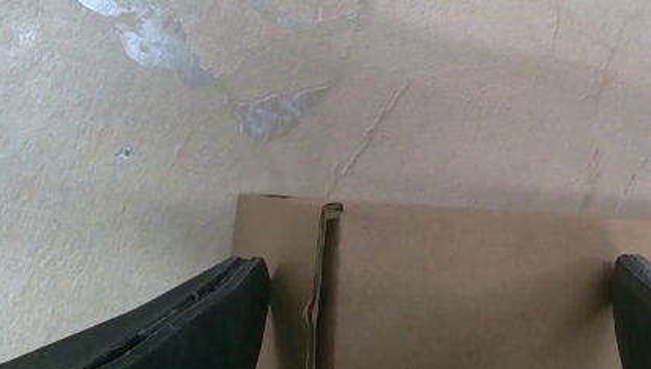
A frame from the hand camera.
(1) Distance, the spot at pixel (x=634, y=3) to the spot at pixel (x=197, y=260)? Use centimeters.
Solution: Roughly 18.1 centimeters in a straight line.
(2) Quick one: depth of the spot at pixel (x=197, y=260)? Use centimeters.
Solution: Close to 21.1 centimeters.
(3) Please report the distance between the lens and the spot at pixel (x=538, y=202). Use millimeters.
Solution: Its depth is about 240 millimeters.
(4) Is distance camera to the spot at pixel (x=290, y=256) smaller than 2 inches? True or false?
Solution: false
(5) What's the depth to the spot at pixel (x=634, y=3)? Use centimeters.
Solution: I'd say 24.0 centimeters.
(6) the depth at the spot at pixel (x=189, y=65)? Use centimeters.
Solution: About 20.3 centimeters.
